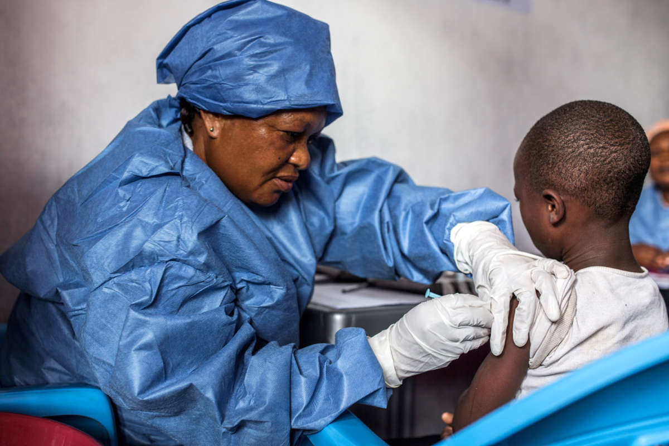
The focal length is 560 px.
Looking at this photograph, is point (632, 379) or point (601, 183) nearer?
point (632, 379)

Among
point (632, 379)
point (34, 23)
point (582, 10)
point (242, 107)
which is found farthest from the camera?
point (582, 10)

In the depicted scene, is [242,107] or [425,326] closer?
[425,326]

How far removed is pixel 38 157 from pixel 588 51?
6.39ft

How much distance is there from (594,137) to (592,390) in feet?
1.50

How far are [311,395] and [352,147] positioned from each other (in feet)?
3.24

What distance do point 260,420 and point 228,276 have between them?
0.76 feet

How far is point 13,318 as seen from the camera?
41.7 inches

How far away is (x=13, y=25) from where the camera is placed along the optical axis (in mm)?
1240

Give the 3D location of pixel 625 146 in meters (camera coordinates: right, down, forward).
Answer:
(0.42, -0.11, 0.80)

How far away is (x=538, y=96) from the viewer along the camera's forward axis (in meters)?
2.03

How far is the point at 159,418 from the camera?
76cm

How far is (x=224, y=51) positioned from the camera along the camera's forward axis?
90cm

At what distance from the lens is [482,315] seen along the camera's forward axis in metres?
0.76

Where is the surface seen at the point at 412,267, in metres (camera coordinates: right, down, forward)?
(0.17, 0.09, 1.18)

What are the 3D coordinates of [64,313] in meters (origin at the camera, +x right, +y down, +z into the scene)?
(-0.46, 0.15, 0.94)

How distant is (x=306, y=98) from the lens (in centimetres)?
91

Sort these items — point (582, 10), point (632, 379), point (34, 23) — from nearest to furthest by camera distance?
point (632, 379) → point (34, 23) → point (582, 10)

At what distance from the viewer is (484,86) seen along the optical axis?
1891 millimetres

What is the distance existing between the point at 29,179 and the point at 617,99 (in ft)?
7.07

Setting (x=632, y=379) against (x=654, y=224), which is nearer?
(x=632, y=379)

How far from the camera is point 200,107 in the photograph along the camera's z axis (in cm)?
96

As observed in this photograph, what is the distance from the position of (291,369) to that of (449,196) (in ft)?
1.73
